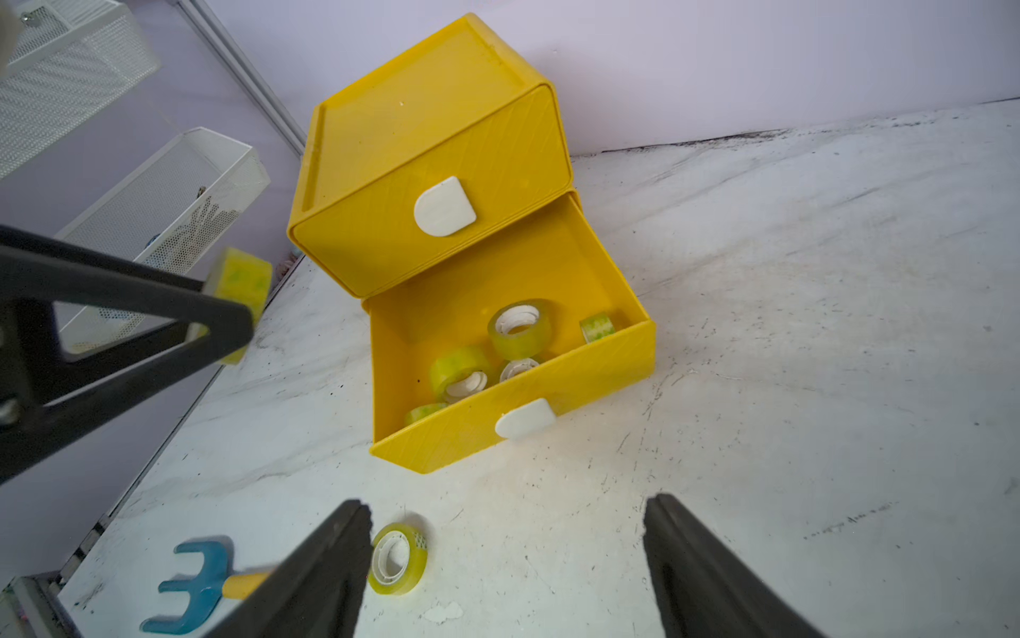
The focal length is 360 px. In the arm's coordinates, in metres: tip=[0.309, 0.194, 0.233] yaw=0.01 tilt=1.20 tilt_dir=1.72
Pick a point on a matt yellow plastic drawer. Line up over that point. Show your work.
Matt yellow plastic drawer: pixel (437, 213)
Spot straight below the gripper: (613, 593)
Gap right in the picture: about -0.056 m
Gap up in the picture: about 0.179 m
Picture right, in the arm's axes = (cos(yaw), sin(yaw)) = (cos(0.01), sin(0.01)) = (1.000, 0.010)
Picture up, in the arm's axes = (-sin(yaw), cos(yaw)) = (-0.010, 1.000)
Move = gap right * picture right + gap up * picture up = -0.056 * (1.000, 0.010) + 0.179 * (-0.010, 1.000) = (-0.058, 0.178) m
Target = tip + move = (0.309, 0.194) + (-0.058, 0.178) = (0.251, 0.372) m
Length of the move = sqrt((-0.058)^2 + 0.178^2) = 0.187 m
Lined up before moving (within 0.02 m)? 0.187 >= 0.02, so no
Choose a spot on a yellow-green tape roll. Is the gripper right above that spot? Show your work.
Yellow-green tape roll: pixel (398, 546)
Spot straight below the gripper: (613, 593)
Gap right in the picture: about -0.182 m
Gap up in the picture: about 0.035 m
Picture right, in the arm's axes = (cos(yaw), sin(yaw)) = (cos(0.01), sin(0.01)) = (1.000, 0.010)
Picture up, in the arm's axes = (-sin(yaw), cos(yaw)) = (-0.010, 1.000)
Move = gap right * picture right + gap up * picture up = -0.182 * (1.000, 0.010) + 0.035 * (-0.010, 1.000) = (-0.182, 0.033) m
Target = tip + move = (0.309, 0.194) + (-0.182, 0.033) = (0.127, 0.227) m
Length of the move = sqrt((-0.182)^2 + 0.033^2) = 0.185 m
Lined up (within 0.02 m)? 0.185 >= 0.02, so no
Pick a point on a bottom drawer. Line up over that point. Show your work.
Bottom drawer: pixel (543, 258)
Spot straight below the gripper: (613, 593)
Gap right in the picture: about -0.008 m
Gap up in the picture: about 0.224 m
Picture right, in the arm's axes = (cos(yaw), sin(yaw)) = (cos(0.01), sin(0.01)) = (1.000, 0.010)
Picture up, in the arm's axes = (-sin(yaw), cos(yaw)) = (-0.010, 1.000)
Move = gap right * picture right + gap up * picture up = -0.008 * (1.000, 0.010) + 0.224 * (-0.010, 1.000) = (-0.010, 0.224) m
Target = tip + move = (0.309, 0.194) + (-0.010, 0.224) = (0.299, 0.418) m
Length of the move = sqrt((-0.010)^2 + 0.224^2) = 0.224 m
Lined up before moving (within 0.02 m)? 0.224 >= 0.02, so no
